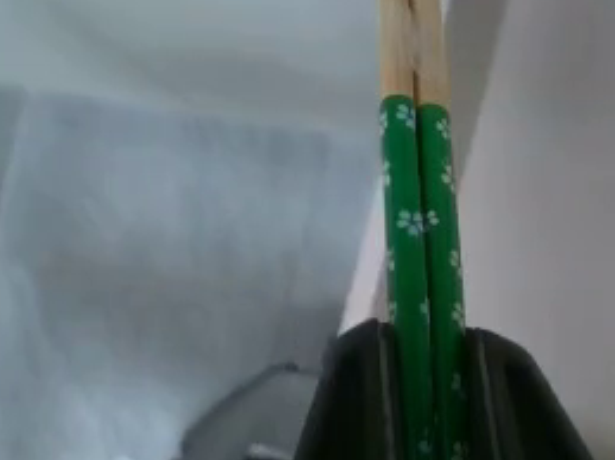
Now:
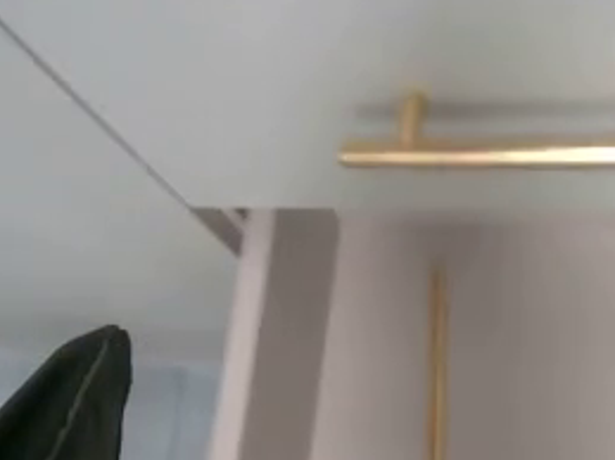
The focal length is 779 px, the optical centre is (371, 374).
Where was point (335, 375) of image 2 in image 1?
[487, 137]
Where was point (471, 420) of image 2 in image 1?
[609, 191]
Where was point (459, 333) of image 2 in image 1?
[610, 105]
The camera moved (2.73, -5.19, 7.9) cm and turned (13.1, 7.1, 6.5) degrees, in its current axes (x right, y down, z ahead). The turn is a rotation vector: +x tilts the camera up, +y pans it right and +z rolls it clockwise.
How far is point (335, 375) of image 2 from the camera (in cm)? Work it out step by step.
In image 1: (487, 137)
Lens distortion: small
With the camera's turn undone = (487, 137) rotated by (-13.1, -7.1, -6.5) degrees = (370, 317)
Disparity in y = 317 - 375 = -58 px
Pixels from centre = 317 - 374 = -57 px
Depth = (focal length · move down - pixels from centre · move ahead) / disparity = (779 · (-5.19) - (-57) · 7.9) / (-58) = (-4043.01 - (-450.3)) / (-58) = -3592.71 / (-58) = 61.9 cm
